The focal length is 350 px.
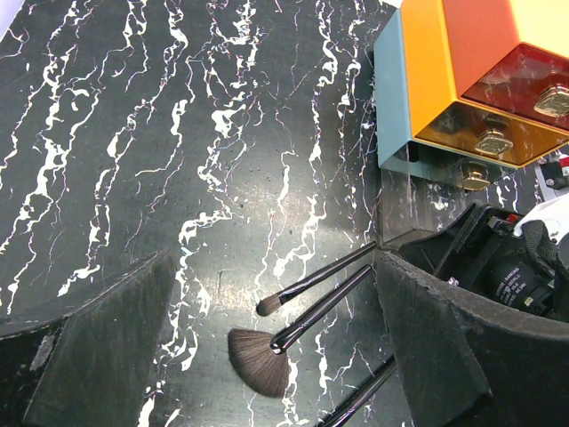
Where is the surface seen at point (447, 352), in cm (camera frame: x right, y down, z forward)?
(4.2, 3.4, 8.5)

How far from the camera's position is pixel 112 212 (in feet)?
1.163

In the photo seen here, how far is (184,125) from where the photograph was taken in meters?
0.413

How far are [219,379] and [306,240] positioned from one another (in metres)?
0.172

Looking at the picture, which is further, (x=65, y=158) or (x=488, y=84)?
(x=65, y=158)

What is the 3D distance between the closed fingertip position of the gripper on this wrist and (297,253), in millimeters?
249

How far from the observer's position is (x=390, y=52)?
19.28 inches

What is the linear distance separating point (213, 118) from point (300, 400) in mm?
329

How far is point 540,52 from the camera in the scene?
0.284 meters

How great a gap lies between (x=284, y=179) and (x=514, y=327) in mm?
364

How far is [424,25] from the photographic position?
0.420m

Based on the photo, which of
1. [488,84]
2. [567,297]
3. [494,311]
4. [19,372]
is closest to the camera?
[19,372]

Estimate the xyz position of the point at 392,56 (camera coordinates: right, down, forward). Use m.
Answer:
(0.161, -0.223, 0.485)

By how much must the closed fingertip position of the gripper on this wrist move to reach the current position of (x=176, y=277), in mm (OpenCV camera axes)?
(-100, 43, 200)

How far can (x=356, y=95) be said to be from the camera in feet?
1.680

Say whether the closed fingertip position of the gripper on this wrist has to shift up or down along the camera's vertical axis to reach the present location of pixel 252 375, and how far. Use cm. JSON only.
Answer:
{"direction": "down", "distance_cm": 13.2}

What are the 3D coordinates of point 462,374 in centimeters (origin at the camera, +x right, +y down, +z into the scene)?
(4.2, 3.6, 7.9)

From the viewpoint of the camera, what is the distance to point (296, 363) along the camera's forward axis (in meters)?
0.353

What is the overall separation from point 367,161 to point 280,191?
13.8 cm

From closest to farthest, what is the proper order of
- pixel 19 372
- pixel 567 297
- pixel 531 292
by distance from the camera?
pixel 19 372
pixel 567 297
pixel 531 292

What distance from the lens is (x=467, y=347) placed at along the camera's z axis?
0.251 ft

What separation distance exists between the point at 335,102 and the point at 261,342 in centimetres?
33.7

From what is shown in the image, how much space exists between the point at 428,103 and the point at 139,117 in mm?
329

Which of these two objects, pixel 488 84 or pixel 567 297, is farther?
pixel 488 84

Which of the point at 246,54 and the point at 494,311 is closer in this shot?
the point at 494,311

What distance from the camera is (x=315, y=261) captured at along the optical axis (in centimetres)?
39.9

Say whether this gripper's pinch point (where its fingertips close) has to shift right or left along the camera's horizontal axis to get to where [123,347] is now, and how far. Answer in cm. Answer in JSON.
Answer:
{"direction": "left", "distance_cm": 4.4}
